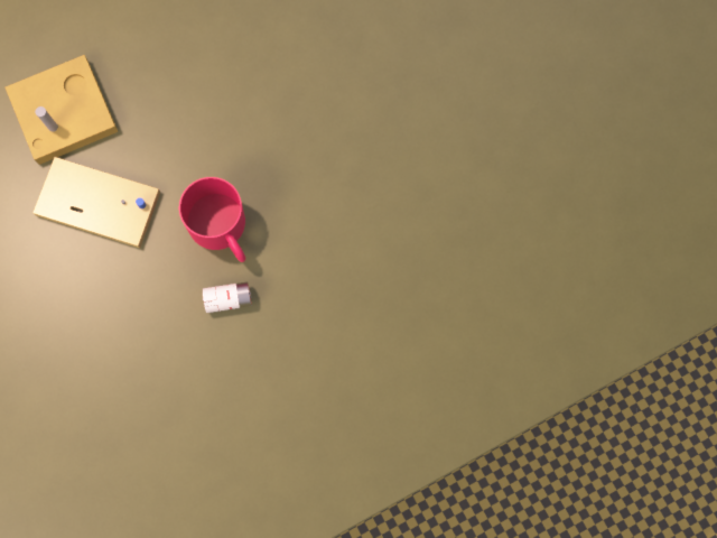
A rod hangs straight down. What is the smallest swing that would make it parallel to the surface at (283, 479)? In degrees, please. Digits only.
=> 90
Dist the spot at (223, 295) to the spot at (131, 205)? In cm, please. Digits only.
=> 18.3
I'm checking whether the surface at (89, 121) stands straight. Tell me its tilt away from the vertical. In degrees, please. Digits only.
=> 90
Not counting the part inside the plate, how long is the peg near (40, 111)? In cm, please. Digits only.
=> 5.8
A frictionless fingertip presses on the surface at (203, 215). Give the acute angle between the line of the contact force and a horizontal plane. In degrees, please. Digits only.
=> 90
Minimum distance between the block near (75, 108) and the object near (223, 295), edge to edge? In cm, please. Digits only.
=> 26.1
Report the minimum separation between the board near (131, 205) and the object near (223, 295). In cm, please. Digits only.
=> 10.8
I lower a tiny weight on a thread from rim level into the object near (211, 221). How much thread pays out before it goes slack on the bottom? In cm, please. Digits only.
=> 7.2
